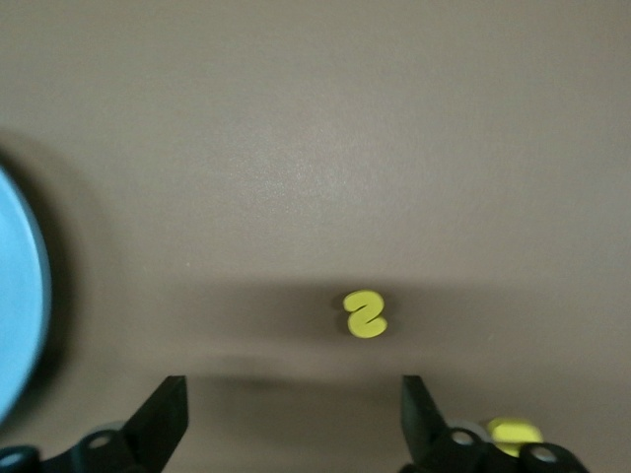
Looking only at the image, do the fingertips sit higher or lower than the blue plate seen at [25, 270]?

Lower

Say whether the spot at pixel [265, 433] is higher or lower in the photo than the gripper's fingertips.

Lower

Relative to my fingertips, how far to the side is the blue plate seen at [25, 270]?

Left 14.4cm

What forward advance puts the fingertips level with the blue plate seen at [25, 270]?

3.9cm

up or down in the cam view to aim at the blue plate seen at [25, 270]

Up

